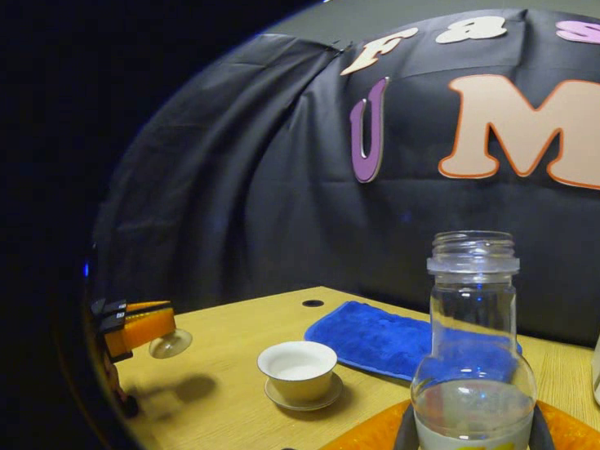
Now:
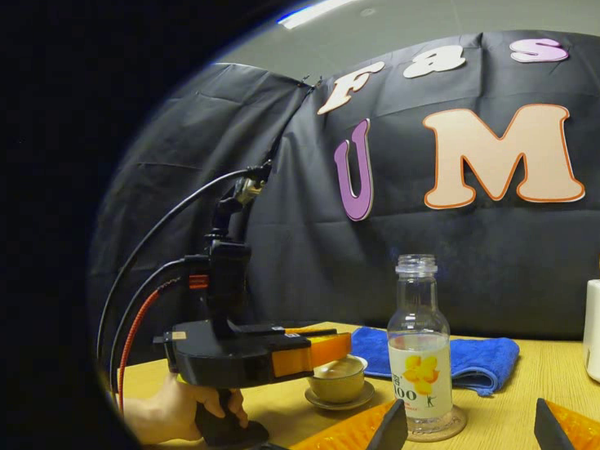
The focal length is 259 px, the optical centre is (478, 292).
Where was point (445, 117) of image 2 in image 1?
[475, 81]
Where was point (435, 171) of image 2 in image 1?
[455, 137]
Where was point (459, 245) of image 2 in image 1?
[471, 221]
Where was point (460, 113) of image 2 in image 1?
[492, 78]
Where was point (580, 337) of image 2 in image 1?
[590, 345]
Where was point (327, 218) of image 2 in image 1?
[334, 178]
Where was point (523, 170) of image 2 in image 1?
[558, 147]
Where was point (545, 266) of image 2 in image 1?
[567, 259]
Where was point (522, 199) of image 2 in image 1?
[551, 179]
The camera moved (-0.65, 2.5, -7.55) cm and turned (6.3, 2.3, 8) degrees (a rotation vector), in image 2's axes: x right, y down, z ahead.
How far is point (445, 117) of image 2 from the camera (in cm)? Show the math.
In image 1: (475, 81)
Lens distortion: too large to triangulate
Depth by eye ≈ 55.6 cm
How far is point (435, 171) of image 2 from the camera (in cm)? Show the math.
In image 1: (455, 137)
Lens distortion: too large to triangulate
Depth by eye ≈ 59.1 cm
